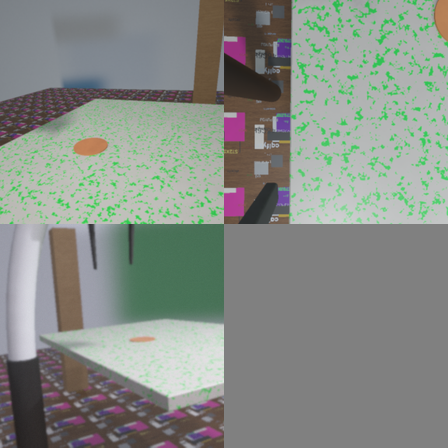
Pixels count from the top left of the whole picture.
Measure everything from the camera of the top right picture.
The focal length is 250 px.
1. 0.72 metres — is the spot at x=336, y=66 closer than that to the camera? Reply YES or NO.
YES
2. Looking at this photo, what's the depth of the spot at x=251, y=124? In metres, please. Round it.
Approx. 1.16 metres
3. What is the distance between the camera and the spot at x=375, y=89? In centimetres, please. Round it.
Approx. 39 centimetres
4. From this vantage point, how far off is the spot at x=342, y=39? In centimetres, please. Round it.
Approx. 39 centimetres
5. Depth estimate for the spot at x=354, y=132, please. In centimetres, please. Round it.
Approx. 39 centimetres
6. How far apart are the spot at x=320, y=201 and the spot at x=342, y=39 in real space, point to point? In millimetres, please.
Approx. 256 millimetres
